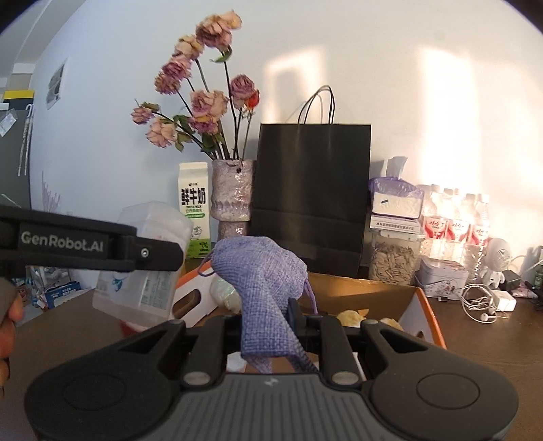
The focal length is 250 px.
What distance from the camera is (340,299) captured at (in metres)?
0.368

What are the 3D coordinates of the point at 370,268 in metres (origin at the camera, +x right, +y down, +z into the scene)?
(0.203, 0.049, 0.498)

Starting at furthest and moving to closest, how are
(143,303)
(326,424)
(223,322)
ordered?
(143,303), (223,322), (326,424)

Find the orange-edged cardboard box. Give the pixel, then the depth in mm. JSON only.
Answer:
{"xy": [421, 305], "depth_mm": 287}

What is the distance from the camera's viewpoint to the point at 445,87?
1.352 ft

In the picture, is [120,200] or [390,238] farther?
[120,200]

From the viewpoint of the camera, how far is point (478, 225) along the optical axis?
440 mm

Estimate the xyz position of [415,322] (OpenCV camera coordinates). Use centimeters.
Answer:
(18.9, 10.2, 28.6)

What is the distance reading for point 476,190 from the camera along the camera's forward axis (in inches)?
17.73

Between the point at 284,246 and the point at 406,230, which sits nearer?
the point at 406,230

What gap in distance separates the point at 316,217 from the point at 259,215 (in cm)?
13.2

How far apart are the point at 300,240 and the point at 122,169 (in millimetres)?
818

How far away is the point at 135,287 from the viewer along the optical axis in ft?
0.459

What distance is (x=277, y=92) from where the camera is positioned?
579 mm

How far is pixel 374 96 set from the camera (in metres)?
0.494

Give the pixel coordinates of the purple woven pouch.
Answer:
[259,285]

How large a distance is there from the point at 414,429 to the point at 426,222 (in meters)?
0.552

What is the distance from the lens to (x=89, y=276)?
1.212 meters

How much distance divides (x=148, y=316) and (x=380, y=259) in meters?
0.448
